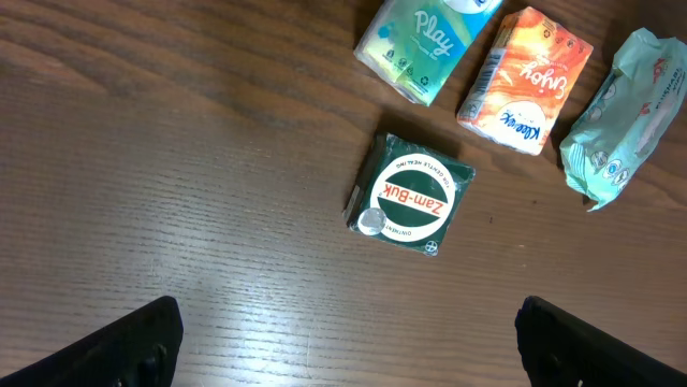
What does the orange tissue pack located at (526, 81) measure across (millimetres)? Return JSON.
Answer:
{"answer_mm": 54}
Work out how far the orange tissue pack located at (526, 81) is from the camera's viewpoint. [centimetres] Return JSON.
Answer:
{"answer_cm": 20.4}
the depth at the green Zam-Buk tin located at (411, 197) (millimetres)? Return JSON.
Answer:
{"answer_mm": 208}
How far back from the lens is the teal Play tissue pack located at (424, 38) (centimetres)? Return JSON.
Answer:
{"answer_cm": 18.2}
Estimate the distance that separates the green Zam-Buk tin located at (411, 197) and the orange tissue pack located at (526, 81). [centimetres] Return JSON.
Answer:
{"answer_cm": 9.6}
